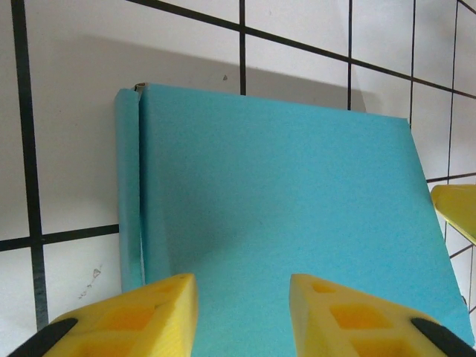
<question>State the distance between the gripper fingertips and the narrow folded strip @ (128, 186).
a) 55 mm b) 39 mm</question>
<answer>a)</answer>
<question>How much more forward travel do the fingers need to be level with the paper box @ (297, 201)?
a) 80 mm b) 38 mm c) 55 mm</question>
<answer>b)</answer>
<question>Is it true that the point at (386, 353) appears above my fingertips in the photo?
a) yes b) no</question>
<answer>b)</answer>
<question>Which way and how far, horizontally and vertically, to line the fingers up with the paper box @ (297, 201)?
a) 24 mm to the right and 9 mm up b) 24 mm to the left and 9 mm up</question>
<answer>a)</answer>
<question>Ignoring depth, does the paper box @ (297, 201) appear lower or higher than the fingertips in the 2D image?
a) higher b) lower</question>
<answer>a)</answer>
